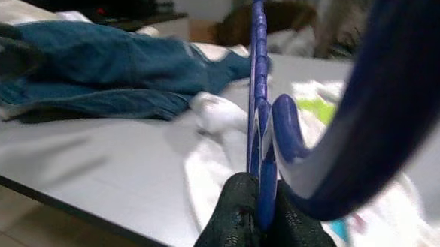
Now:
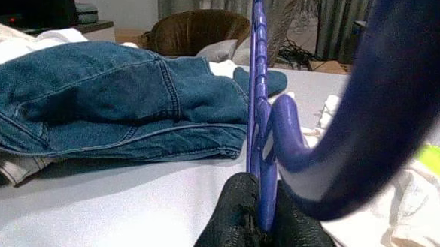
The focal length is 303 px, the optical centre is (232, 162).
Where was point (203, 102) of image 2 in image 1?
[162, 75]
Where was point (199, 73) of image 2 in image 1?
[171, 53]
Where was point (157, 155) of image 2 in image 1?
[107, 111]
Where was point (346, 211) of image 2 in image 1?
on the gripper
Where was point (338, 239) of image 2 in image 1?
[188, 183]
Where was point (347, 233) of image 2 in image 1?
[199, 181]
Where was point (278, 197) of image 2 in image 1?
on the gripper
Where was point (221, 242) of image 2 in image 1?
on the gripper
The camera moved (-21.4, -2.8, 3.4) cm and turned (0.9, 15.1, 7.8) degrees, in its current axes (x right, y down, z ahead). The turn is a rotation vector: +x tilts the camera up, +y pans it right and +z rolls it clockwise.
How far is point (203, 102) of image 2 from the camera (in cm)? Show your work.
Same point in image 1: (162, 75)
Lens distortion: small
Corrected for the turn = (162, 75) rotated by (-0.9, -15.1, -7.8) degrees = (58, 88)
Disparity in x = 58 - 203 = -145 px
Pixels from centre = 58 - 232 = -174 px
Depth = (focal length × move right - pixels from centre × move ahead) / disparity = (303 × (-21.4) - (-174) × 3.4) / (-145) = (-6484.2 - (-591.6)) / (-145) = -5892.6 / (-145) = 40.6 cm
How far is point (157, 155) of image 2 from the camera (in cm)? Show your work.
Same point in image 1: (107, 111)
Lens distortion: small
Corrected for the turn = (107, 111) rotated by (-0.9, -15.1, -7.8) degrees = (-7, 134)
Disparity in x = -7 - 157 = -164 px
Pixels from centre = -7 - 232 = -239 px
Depth = (focal length × move right - pixels from centre × move ahead) / disparity = (303 × (-21.4) - (-239) × 3.4) / (-164) = (-6484.2 - (-812.6)) / (-164) = -5671.6 / (-164) = 34.6 cm
